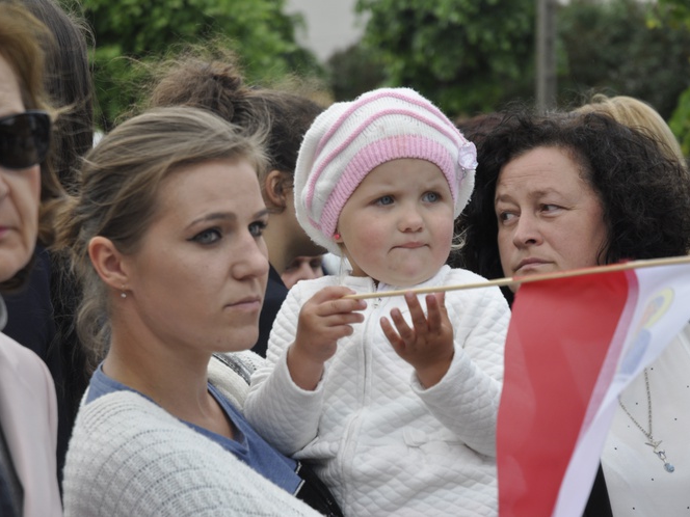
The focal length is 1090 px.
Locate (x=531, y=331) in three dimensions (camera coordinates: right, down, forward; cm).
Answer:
(38, 15, 225)

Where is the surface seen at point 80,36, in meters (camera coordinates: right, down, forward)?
(-0.80, -0.67, 3.32)

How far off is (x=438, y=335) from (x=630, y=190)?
1.14 meters

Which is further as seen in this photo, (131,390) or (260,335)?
(260,335)

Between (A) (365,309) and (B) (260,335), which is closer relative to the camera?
(A) (365,309)

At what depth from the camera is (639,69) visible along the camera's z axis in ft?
105

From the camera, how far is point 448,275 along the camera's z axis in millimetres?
2852

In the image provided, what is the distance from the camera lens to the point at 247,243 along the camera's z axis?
7.67ft

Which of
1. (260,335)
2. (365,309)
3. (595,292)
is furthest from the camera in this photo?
(260,335)

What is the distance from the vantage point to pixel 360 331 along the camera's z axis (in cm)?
276

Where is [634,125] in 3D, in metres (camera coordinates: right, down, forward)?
(1.02, -0.47, 3.84)

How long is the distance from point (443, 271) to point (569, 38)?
32141 mm

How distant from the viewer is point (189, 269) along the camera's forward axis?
2276 millimetres

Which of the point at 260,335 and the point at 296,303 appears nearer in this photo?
the point at 296,303

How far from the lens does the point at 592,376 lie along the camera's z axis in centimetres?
214

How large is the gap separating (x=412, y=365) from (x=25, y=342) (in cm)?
98

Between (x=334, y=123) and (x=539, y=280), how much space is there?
0.83 m

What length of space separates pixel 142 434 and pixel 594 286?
954 mm

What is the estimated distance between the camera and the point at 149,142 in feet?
7.74

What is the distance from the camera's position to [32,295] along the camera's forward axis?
9.30 feet

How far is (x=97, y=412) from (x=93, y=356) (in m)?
0.71

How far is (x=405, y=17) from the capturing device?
814 inches

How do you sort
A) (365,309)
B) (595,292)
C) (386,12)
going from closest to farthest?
(595,292)
(365,309)
(386,12)
